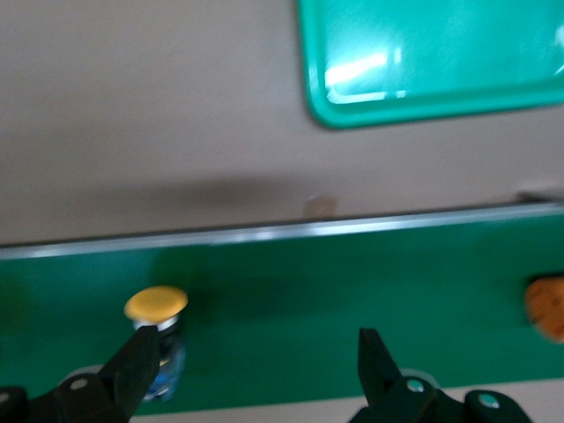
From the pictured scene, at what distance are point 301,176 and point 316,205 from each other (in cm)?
3.1

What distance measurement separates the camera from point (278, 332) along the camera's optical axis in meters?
0.271

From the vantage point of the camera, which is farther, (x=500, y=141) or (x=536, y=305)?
(x=500, y=141)

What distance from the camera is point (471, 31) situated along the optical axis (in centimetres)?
28.8

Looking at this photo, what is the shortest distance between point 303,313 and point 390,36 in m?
0.242

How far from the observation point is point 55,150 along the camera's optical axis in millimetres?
301

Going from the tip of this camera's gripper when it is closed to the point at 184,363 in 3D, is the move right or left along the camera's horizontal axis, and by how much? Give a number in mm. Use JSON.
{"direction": "left", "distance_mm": 70}

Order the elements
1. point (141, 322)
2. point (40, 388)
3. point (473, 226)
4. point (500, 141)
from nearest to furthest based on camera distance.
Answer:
point (141, 322) → point (473, 226) → point (40, 388) → point (500, 141)

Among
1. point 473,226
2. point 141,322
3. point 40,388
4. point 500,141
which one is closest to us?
point 141,322

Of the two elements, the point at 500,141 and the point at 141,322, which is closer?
the point at 141,322

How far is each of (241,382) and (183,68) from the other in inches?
10.56

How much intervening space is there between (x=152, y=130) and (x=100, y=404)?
0.248m

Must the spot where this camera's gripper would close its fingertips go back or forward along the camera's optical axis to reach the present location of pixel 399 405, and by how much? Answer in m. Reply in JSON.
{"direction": "back", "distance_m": 0.068}

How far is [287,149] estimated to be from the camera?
307mm

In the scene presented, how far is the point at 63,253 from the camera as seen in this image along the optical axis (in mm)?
253

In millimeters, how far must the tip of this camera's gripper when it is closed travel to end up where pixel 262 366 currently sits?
131

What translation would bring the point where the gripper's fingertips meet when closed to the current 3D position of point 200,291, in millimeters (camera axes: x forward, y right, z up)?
(97, -53, 0)

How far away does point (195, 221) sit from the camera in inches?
12.61

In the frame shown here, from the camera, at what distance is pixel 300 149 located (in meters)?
0.307

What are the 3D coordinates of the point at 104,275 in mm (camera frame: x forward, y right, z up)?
(256, -136, -47)

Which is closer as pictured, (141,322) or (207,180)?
(141,322)

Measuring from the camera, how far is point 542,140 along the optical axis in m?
0.311

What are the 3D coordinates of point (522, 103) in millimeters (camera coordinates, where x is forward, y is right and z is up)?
(282, 199, 92)

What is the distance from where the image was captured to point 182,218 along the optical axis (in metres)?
0.319

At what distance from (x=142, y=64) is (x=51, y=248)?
0.544 feet

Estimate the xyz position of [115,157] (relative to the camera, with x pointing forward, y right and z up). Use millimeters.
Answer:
(305, -151, 50)

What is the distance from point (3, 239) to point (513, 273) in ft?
1.472
